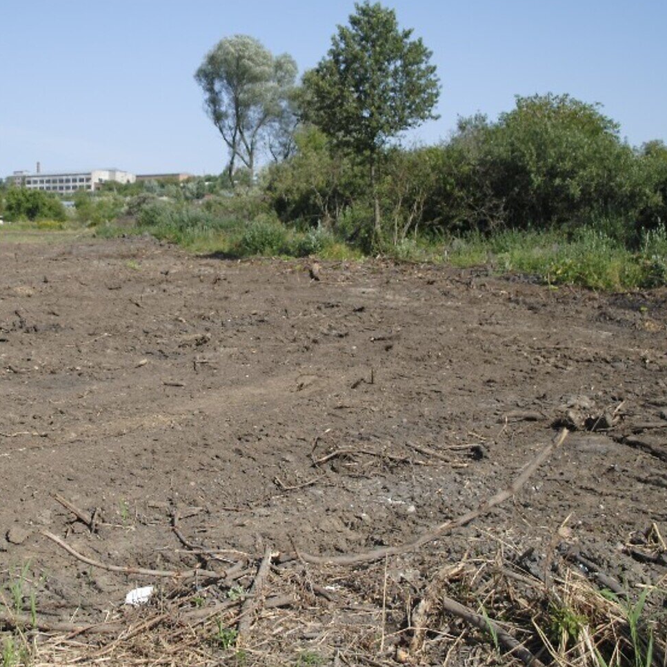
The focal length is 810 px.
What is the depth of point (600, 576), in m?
3.250
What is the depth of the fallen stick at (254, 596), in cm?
320.7
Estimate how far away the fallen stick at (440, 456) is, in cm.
464.1
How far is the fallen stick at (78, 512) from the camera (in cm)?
393.9
